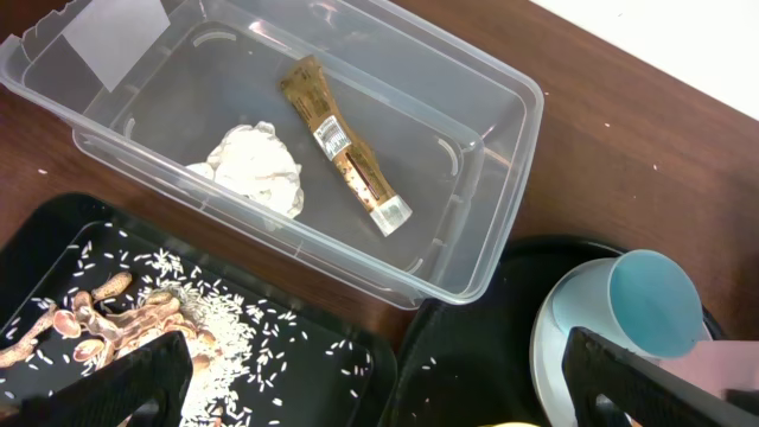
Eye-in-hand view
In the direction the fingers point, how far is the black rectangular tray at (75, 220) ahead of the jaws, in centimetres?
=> 18.0cm
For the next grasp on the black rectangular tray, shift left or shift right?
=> left
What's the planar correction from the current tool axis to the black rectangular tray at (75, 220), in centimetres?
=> 22.5cm to the left, 5.6cm down
